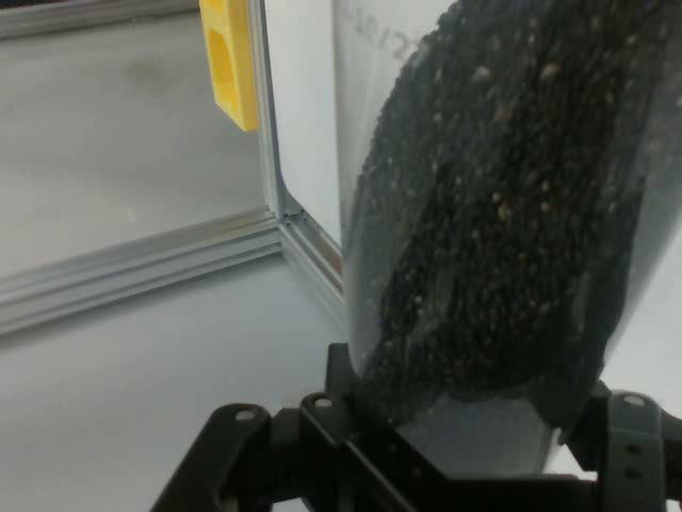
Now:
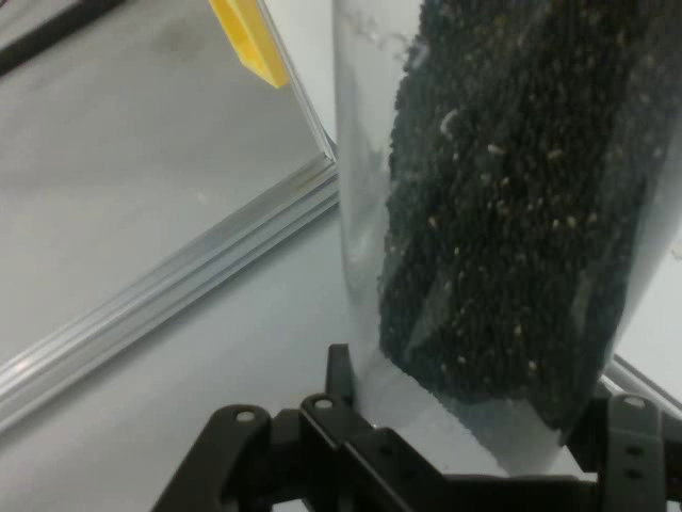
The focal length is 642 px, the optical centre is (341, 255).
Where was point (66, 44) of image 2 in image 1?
[37, 41]
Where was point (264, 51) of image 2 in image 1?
[244, 94]
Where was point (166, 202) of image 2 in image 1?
[92, 209]
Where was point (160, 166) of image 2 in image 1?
[96, 176]
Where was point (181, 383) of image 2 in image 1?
[52, 385]
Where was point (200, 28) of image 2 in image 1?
[176, 69]
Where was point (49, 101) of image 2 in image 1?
[1, 85]
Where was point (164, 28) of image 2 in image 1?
[140, 58]
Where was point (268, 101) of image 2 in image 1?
[223, 150]
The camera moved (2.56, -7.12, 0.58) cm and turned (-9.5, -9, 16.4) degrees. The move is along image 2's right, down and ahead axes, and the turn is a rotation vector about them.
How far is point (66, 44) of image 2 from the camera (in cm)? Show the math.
Same point in image 1: (37, 41)
Lens distortion: small
With the camera's turn undone = (37, 41) rotated by (9.5, 9, -16.4) degrees = (77, 18)
Disparity in y = 18 - 44 = -26 px
Pixels from centre = 18 - 255 = -237 px
Depth = (focal length * move down - pixels from centre * move ahead) / disparity = (642 * (-7.12) - (-237) * 0.58) / (-26) = (-4571.04 - (-137.46)) / (-26) = -4433.58 / (-26) = 170.5 cm
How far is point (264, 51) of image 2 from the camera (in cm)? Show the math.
Same point in image 1: (244, 94)
Lens distortion: small
With the camera's turn undone = (244, 94) rotated by (9.5, 9, -16.4) degrees = (284, 2)
Disparity in y = 2 - 51 = -49 px
Pixels from centre = 2 - 255 = -253 px
Depth = (focal length * move down - pixels from centre * move ahead) / disparity = (642 * (-7.12) - (-253) * 0.58) / (-49) = (-4571.04 - (-146.74)) / (-49) = -4424.3 / (-49) = 90.3 cm
